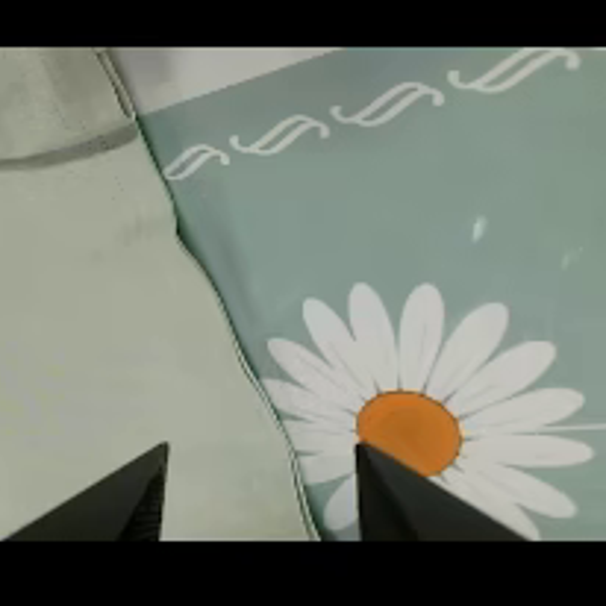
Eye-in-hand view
Query: Pixel [177, 510] is how far from the camera, in cm? Digits only.
Result: 30.6
Query: At what distance from the camera does pixel [313, 513] appear, in cm? Digits only.
Result: 28.2
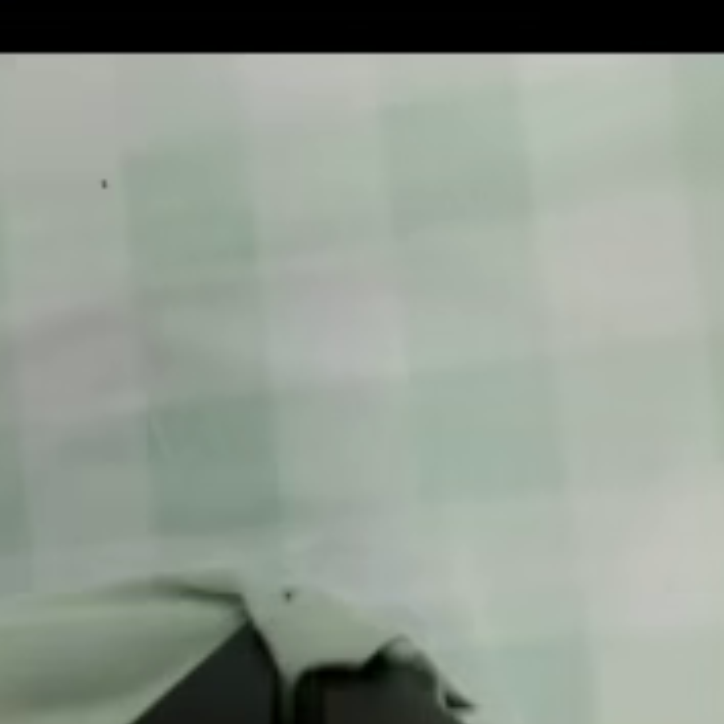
Query: Pixel [509, 386] is how far from the camera, in cm? Digits only.
Result: 26.9
Query: At what distance from the camera does pixel [296, 349] appear, in cm? Digits only.
Result: 27.7
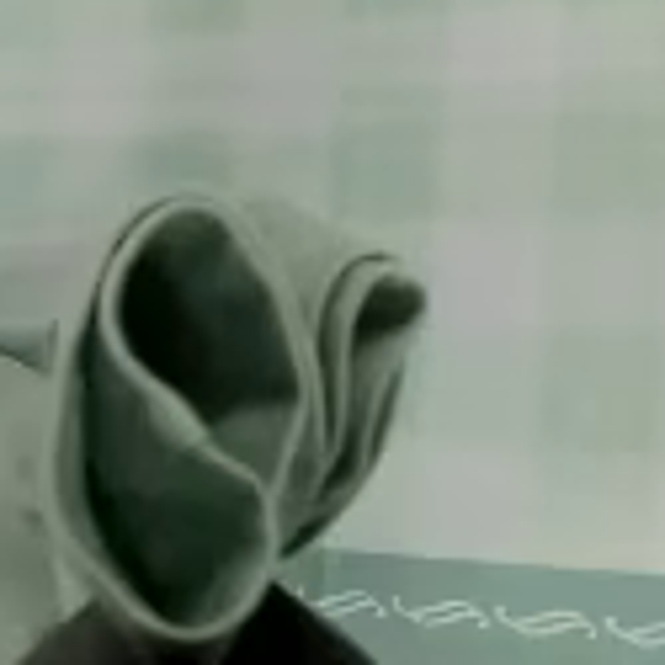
Query: Pixel [534, 98] is how far from the camera, in cm? Digits only.
Result: 44.3
Query: At what distance from the camera does pixel [39, 140] appear, in cm? Digits only.
Result: 49.0
